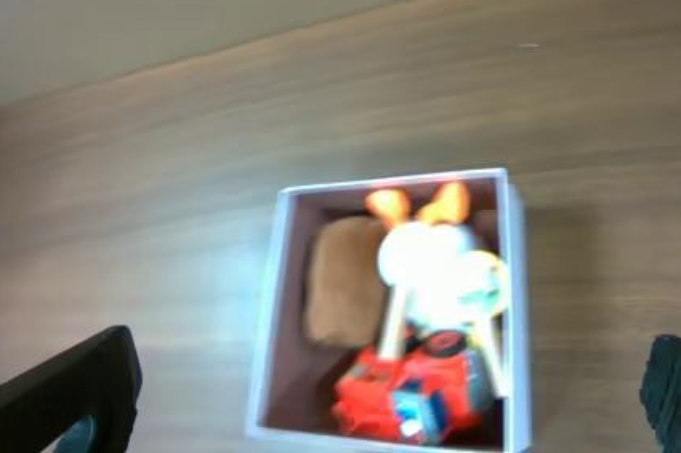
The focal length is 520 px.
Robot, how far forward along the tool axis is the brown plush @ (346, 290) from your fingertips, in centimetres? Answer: 25.1
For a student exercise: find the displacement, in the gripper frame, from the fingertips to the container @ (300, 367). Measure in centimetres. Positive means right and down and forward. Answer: (-8.5, +26.1, +24.8)
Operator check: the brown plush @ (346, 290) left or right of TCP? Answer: left
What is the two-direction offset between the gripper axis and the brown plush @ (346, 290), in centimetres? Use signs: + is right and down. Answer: (-4.3, +18.4)
